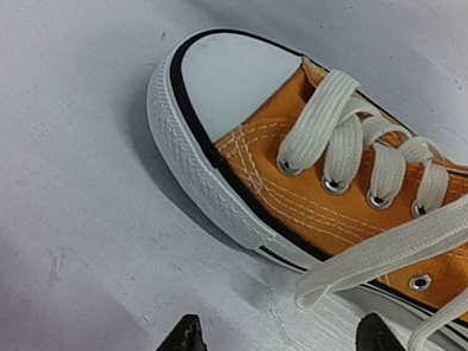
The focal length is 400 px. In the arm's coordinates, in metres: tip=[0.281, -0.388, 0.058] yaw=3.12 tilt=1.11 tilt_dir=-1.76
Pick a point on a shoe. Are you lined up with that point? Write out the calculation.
Shoe: pixel (293, 162)
Where the gripper would land if it went straight down: (239, 345)
Error right in the picture ≈ 0.004 m
Error up in the picture ≈ 0.054 m
Picture right, in the arm's axes = (cos(yaw), sin(yaw)) = (cos(3.12), sin(3.12)) = (-1.000, 0.022)
Picture up, in the arm's axes = (-sin(yaw), cos(yaw)) = (-0.022, -1.000)
Move = error right × picture right + error up × picture up = 0.004 × (-1.000, 0.022) + 0.054 × (-0.022, -1.000) = (-0.005, -0.054) m
New position = tip + move = (0.281, -0.388) + (-0.005, -0.054) = (0.276, -0.442) m
Distance to move = √((-0.005)² + (-0.054)²) = 0.054 m
Lined up (within 0.02 m)? 0.054 ≥ 0.02, so no
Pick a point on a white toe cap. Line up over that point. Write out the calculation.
White toe cap: pixel (233, 70)
Where the gripper would land if it went straight down: (239, 345)
Error right in the picture ≈ -0.019 m
Error up in the picture ≈ 0.092 m
Picture right, in the arm's axes = (cos(yaw), sin(yaw)) = (cos(3.12), sin(3.12)) = (-1.000, 0.022)
Picture up, in the arm's axes = (-sin(yaw), cos(yaw)) = (-0.022, -1.000)
Move = error right × picture right + error up × picture up = -0.019 × (-1.000, 0.022) + 0.092 × (-0.022, -1.000) = (0.017, -0.092) m
New position = tip + move = (0.281, -0.388) + (0.017, -0.092) = (0.298, -0.480) m
Distance to move = √(0.017² + (-0.092)²) = 0.094 m
Lined up to begin with (within 0.02 m)? 0.094 ≥ 0.02, so no
